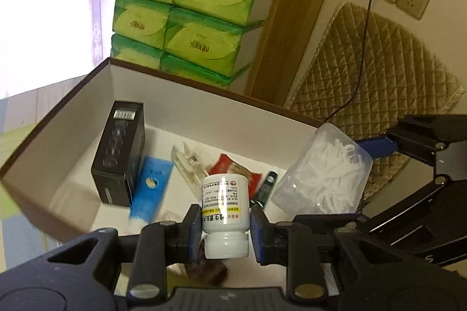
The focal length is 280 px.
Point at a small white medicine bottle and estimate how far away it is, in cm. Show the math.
Pixel: (224, 203)
Edges: (223, 173), (227, 258)
Size in pixels = sqrt((227 - 223)^2 + (258 - 173)^2) = 85 px
Real size: about 4.5 cm
Distance = focal length * real size / size in pixels = 280 * 4.5 / 85 = 14.8 cm
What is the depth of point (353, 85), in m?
0.706
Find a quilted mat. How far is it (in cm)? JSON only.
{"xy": [373, 72], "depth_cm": 64.5}
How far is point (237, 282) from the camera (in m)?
0.303
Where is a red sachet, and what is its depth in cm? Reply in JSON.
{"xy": [230, 166], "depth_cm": 39.0}
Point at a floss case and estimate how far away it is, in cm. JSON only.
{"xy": [323, 178], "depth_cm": 18.6}
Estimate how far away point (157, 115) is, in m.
0.424
